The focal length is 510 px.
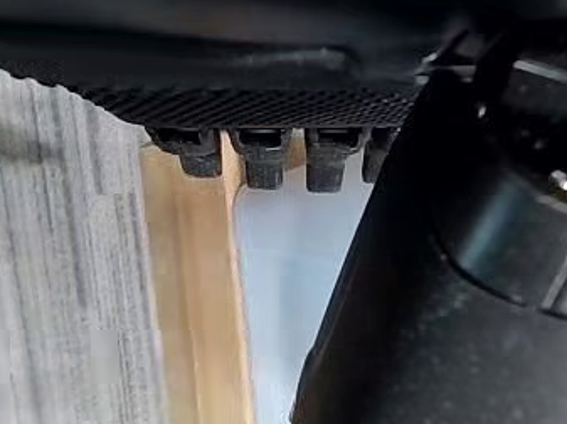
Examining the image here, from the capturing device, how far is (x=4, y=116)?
23.71 inches

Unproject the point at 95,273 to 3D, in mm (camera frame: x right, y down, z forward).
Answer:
(-246, 81, 686)

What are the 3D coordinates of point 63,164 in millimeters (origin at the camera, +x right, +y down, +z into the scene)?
(-272, -59, 650)

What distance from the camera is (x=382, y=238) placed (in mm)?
73

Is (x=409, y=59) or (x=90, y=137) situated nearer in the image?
(x=409, y=59)

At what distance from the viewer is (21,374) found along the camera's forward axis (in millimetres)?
634

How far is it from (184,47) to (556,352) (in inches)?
2.42

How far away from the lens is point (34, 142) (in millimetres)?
626

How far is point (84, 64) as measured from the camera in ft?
0.224

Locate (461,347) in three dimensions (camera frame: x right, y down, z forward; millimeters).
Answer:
(24, 18, 68)

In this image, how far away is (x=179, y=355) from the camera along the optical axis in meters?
0.751

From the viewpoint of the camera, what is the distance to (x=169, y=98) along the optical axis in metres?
0.091

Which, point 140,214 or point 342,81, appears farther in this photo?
point 140,214

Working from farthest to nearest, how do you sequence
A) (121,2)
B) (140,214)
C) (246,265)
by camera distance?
(140,214)
(246,265)
(121,2)

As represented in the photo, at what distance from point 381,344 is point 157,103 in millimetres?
57

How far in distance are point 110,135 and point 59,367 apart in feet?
0.999

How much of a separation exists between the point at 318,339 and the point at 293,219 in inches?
17.77

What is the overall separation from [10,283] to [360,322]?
0.641m

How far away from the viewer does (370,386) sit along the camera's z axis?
0.075 m

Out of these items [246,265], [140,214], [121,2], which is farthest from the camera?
[140,214]

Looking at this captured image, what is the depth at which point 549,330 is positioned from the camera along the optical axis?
0.064 meters

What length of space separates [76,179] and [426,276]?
658mm

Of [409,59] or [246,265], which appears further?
[246,265]
